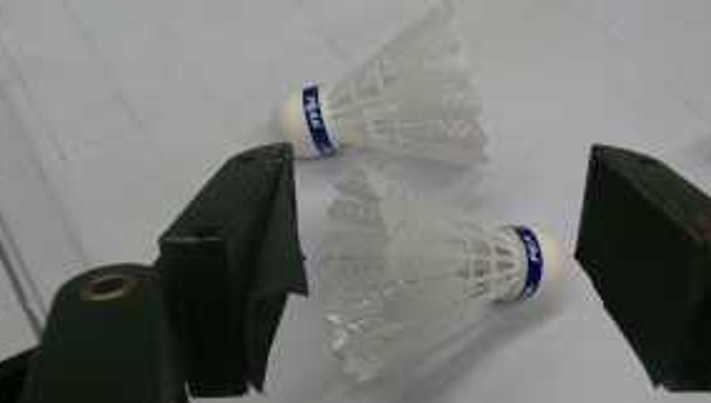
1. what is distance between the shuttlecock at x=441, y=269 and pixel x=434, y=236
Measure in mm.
It's about 9 millimeters.
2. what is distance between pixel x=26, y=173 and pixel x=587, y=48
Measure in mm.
It's about 247 millimeters.
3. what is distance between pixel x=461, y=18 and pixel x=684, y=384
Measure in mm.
It's about 221 millimeters.
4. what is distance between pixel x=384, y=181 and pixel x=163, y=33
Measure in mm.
It's about 155 millimeters.
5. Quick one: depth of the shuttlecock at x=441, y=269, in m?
The shuttlecock at x=441, y=269 sits about 0.148 meters away.
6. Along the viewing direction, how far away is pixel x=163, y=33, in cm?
25.6 centimeters or so.
